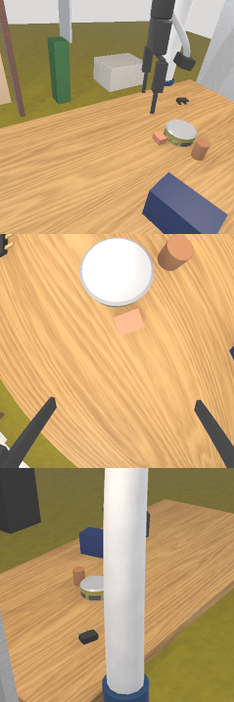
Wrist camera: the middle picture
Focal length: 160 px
The gripper is lined up with the plug once it moves 192 mm to the left and 182 mm up.
The cylinder at (175, 253) lies to the gripper's right.
In the wrist view, the vertical jog that puts the tool tip in line with the can at (116, 271) is 107 mm up.
The gripper's remaining advance to be level with the block at (129, 322) is 99 mm.
Measured left/right from the fingertips, the can at (116, 271) sits 11 mm to the left.
The in-plane displacement between the gripper axis and the block at (129, 322) amounts to 3 mm to the right and 50 mm up.
